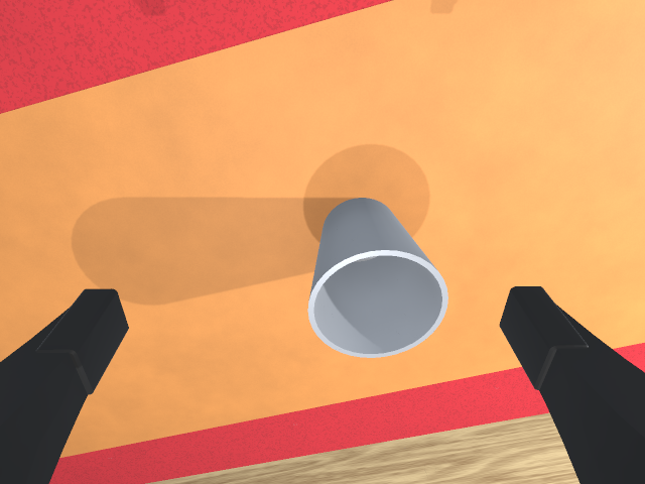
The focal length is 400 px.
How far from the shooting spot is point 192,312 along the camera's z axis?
0.999ft

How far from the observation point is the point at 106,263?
27.8 centimetres

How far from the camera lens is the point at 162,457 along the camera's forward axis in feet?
1.32

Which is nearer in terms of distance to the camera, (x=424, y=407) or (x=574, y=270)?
(x=574, y=270)

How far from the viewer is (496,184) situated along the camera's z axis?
25.9 cm

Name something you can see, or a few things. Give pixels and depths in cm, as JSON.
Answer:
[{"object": "cup", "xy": [373, 287], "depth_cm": 26.1}]

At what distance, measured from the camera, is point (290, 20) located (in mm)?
206

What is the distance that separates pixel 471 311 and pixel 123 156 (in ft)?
0.88

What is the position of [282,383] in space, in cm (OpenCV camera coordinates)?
(-3.5, 12.3, 35.1)

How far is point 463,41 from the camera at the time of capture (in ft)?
0.70

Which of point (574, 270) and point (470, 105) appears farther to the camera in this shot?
point (574, 270)

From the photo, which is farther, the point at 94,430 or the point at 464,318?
the point at 94,430

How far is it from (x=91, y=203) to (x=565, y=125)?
29.4 cm

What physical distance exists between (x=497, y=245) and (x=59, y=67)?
0.941 ft

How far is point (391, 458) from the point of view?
0.65m

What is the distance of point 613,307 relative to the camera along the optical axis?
320 millimetres

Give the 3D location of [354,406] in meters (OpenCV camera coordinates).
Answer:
(0.029, 0.152, 0.373)

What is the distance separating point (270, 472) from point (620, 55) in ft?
2.34
